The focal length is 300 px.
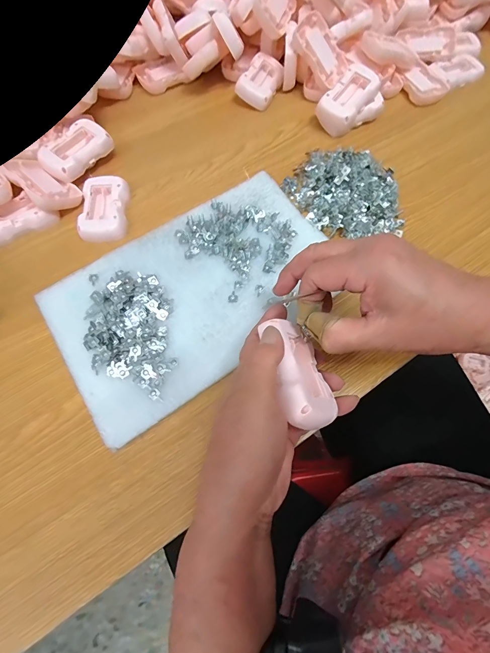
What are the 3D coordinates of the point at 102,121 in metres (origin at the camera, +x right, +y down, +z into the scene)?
(-0.206, -0.297, 0.437)

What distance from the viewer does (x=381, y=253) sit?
0.189m

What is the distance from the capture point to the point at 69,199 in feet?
1.184

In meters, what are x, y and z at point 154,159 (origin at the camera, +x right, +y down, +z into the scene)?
(-0.123, -0.226, 0.409)

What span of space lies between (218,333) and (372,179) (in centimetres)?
27.1

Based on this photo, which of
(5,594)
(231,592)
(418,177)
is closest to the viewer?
(231,592)

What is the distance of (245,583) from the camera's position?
6.98 inches

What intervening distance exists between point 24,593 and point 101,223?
34.7 centimetres

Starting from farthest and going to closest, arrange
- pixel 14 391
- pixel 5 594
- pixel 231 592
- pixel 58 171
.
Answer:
pixel 58 171
pixel 14 391
pixel 5 594
pixel 231 592

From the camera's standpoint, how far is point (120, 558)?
9.71 inches

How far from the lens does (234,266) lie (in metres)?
0.334

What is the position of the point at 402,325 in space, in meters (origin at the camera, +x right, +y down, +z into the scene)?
(0.100, 0.000, 0.191)

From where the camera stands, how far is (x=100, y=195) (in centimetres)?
36.8

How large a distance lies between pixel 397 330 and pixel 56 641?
50.77 inches

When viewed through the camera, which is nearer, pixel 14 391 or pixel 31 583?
pixel 31 583

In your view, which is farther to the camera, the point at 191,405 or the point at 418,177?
the point at 418,177

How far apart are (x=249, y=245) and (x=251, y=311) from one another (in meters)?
0.082

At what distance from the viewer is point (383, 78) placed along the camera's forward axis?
0.451m

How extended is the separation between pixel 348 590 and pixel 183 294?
1.014 ft

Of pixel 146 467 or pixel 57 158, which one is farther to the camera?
pixel 57 158

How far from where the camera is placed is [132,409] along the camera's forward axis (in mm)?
276

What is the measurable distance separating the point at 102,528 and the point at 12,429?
0.127 metres

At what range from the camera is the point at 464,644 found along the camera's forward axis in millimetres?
170
